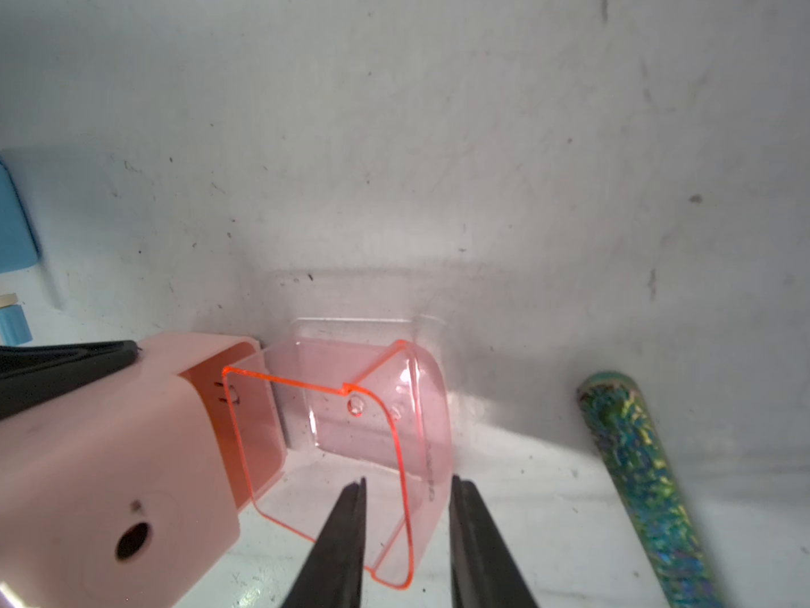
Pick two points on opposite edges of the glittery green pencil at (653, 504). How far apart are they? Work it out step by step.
True span: about 1.4 cm
Edges: (628, 516), (680, 493)
Span in pixels = sqrt((680 - 628)^2 + (516 - 493)^2) = 57 px
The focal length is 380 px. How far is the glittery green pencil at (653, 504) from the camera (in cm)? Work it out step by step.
Depth = focal length * true span / span in pixels = 380 * 1.4 / 57 = 9.3 cm
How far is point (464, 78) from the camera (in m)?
0.090
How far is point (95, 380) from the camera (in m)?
0.118
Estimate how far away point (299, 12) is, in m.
0.102
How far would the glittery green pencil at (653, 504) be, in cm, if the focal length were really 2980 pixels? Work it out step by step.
Depth = focal length * true span / span in pixels = 2980 * 1.4 / 57 = 73.2 cm
